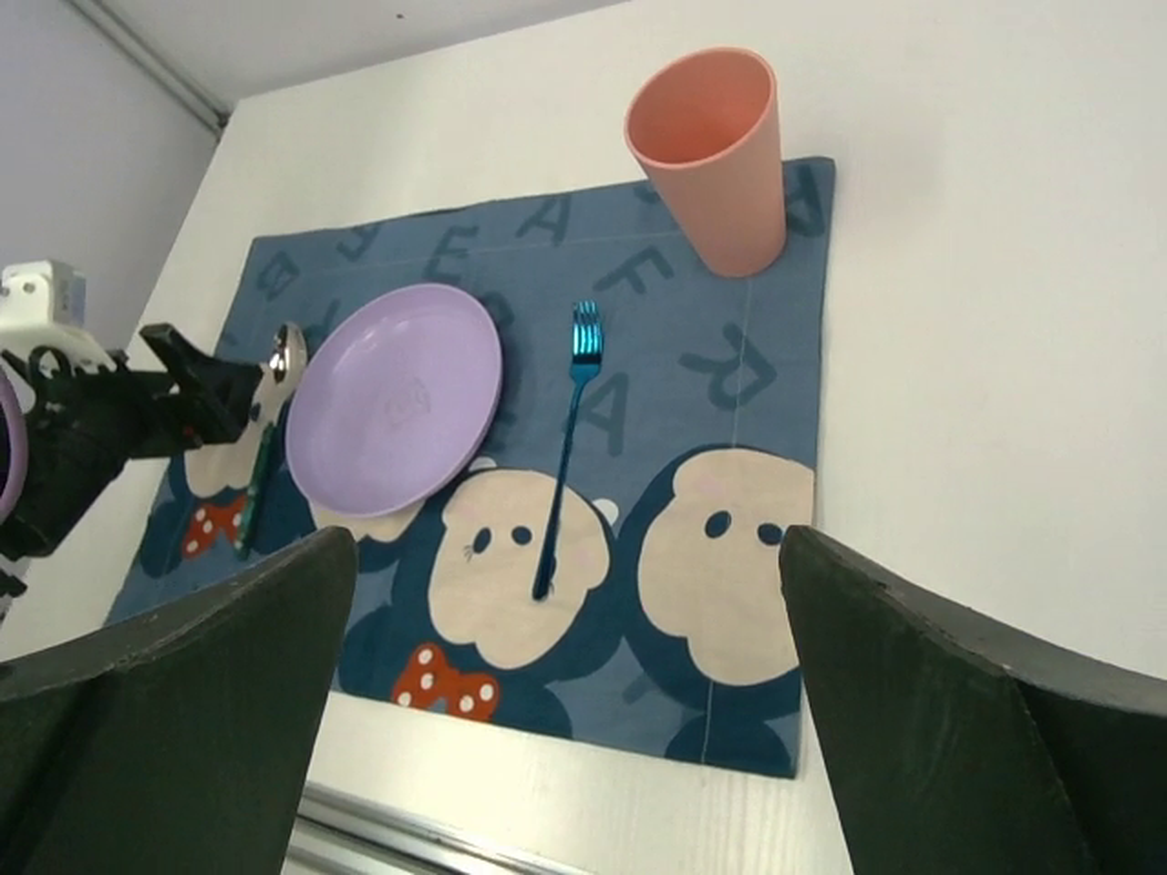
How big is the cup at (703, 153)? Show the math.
True size ≈ 13.6 cm
Endpoints: (697, 51), (712, 271)
Apparent size = √((712 - 697)² + (271 - 51)²) = 221 px
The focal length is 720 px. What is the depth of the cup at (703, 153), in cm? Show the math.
Distance = focal length · true size / apparent size = 720 · 13.6 / 221 = 44.3 cm
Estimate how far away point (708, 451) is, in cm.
45.3
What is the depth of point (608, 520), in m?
0.46
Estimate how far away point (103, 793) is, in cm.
7.0
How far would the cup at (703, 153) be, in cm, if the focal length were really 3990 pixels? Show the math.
Distance = focal length · true size / apparent size = 3990 · 13.6 / 221 = 245.5 cm
